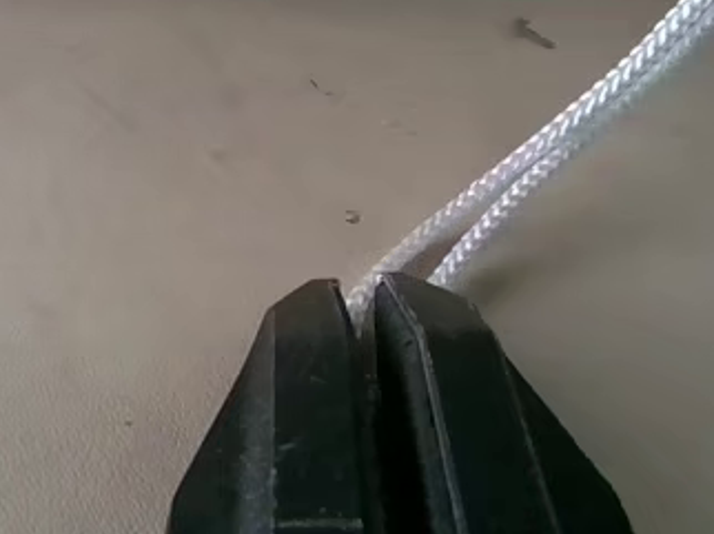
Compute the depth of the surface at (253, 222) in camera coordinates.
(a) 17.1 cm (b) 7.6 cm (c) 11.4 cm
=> c
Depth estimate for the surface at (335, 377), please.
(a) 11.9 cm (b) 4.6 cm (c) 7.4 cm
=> c
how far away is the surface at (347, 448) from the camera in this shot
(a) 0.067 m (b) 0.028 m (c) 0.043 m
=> a
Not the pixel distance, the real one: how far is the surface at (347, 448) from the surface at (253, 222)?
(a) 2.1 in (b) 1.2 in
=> a
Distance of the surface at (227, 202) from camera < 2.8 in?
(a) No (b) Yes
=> a
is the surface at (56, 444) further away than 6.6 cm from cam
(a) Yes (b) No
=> a
